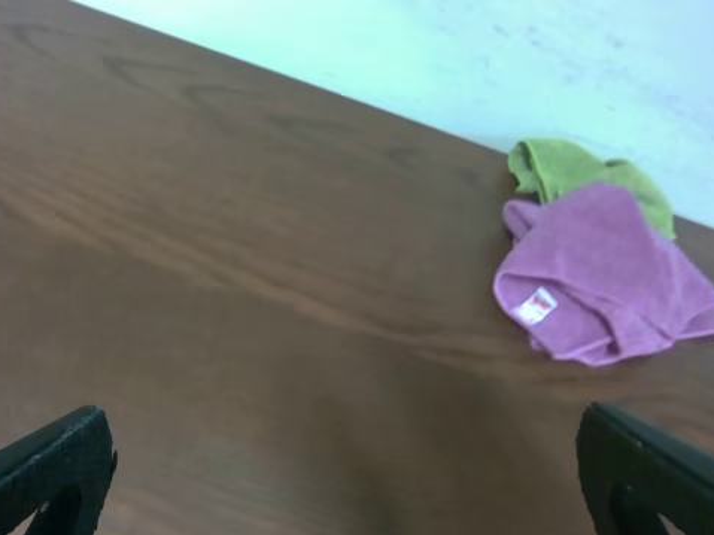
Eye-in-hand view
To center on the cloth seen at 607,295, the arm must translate right.
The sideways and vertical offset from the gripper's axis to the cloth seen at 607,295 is 8.9 in right and 4.7 in down.
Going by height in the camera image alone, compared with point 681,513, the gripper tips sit higher.
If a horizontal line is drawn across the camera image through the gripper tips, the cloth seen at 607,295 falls above it.
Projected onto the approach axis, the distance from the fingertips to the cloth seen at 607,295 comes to 11.4 in.
